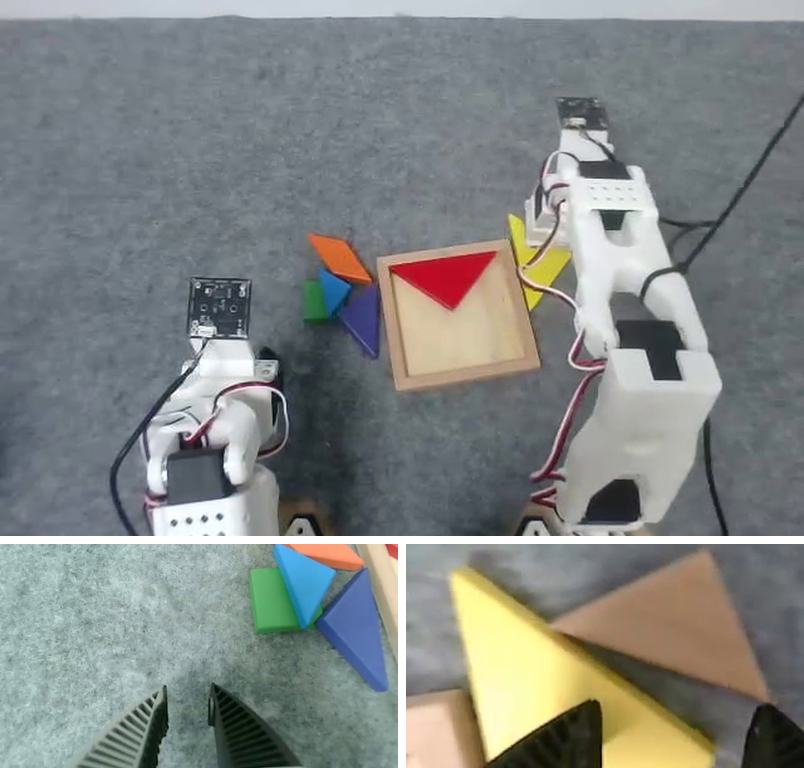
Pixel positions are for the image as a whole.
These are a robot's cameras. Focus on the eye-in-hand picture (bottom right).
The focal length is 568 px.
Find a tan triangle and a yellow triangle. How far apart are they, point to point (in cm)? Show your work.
Tan triangle: at (674, 624), depth ≈ 12.0 cm
Yellow triangle: at (531, 677), depth ≈ 12.1 cm
Gap across the image ≈ 3.2 cm
Depth gap = 12.1 - 12.0 = 0.1 cm
Distance = √(gap across the image² + depth gap²) = √(3.2² + 0.1²) = 3.2 cm
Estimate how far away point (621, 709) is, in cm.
12.2
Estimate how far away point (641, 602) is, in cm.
11.9
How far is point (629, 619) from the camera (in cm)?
12.1
